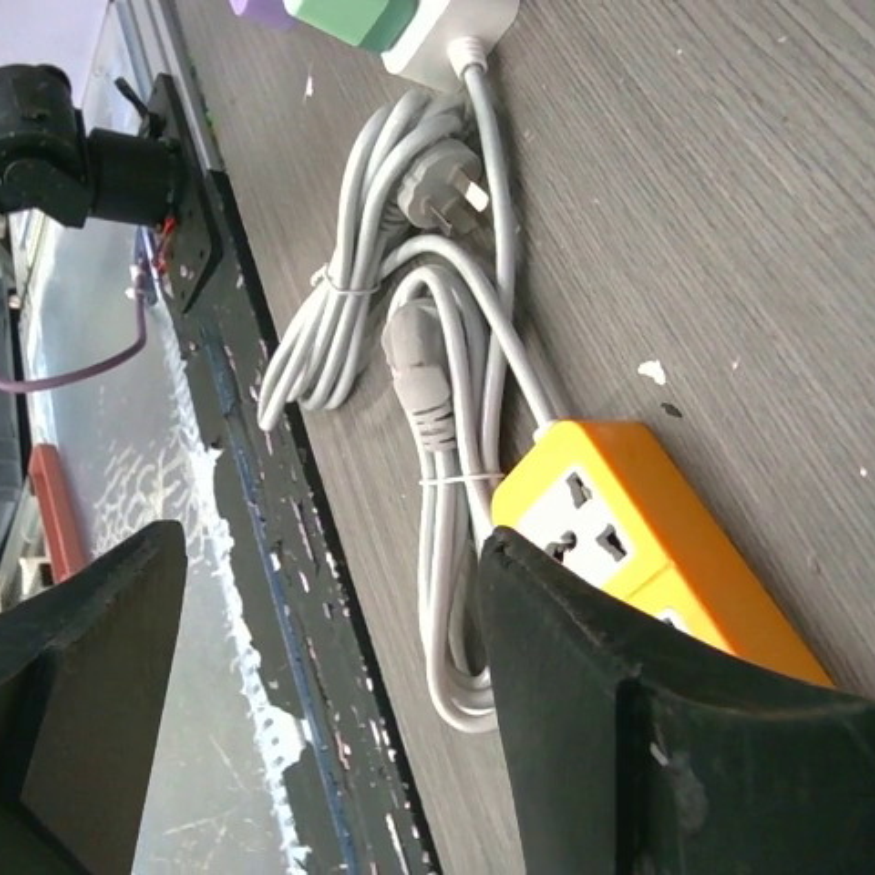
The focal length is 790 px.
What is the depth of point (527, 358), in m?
0.273
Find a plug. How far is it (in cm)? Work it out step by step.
Position in the image: (440, 195)
Edges: (409, 169), (485, 207)
Apparent size = sqrt((485 - 409)**2 + (207 - 169)**2) = 85 px
Physical size ~ 3.2 cm
Distance = focal length * physical size / apparent size = 790 * 3.2 / 85 = 29.7 cm
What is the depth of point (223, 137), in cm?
53.3
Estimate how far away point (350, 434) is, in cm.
39.0
